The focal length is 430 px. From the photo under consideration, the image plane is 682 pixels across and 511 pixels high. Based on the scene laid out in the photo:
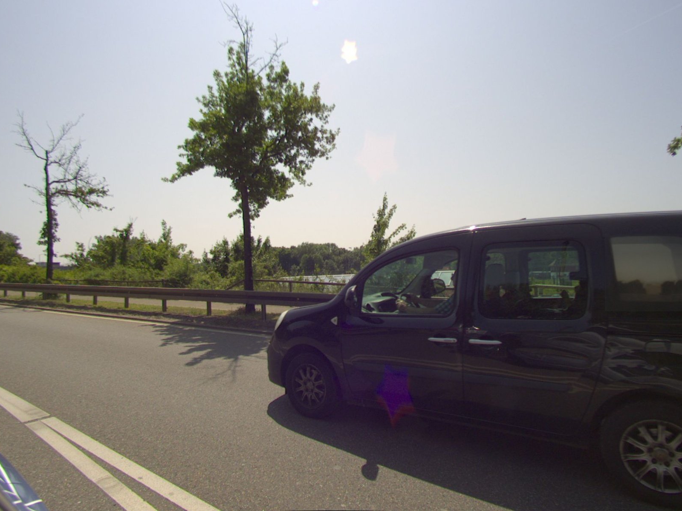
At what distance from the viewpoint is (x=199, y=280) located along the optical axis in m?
18.5

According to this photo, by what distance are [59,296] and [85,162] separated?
5979 mm

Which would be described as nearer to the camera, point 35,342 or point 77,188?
point 35,342

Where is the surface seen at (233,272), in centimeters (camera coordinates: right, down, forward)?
(-480, 72, 1888)

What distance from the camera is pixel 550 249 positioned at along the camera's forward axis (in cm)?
301

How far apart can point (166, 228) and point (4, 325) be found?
14.9m

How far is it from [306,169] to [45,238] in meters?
13.2

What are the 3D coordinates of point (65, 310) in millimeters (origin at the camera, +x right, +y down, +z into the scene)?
(-9194, 1790, 14066)

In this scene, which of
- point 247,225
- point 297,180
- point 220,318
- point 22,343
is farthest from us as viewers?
point 297,180

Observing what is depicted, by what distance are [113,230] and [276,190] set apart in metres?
18.0

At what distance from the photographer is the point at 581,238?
288cm

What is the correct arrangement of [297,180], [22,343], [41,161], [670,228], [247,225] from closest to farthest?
[670,228]
[22,343]
[247,225]
[297,180]
[41,161]

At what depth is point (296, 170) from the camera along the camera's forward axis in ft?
40.3

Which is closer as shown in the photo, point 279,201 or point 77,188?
point 279,201

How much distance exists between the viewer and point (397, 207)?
14287 millimetres

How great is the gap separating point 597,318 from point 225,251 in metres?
21.0

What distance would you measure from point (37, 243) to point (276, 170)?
43.7 feet

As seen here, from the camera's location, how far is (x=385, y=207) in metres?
13.9

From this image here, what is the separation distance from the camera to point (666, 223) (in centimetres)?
259

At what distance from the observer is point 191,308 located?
13.7 metres

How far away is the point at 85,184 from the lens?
19.5 metres

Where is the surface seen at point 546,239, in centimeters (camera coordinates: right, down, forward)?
(143, -11, 297)

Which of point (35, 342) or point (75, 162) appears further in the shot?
point (75, 162)
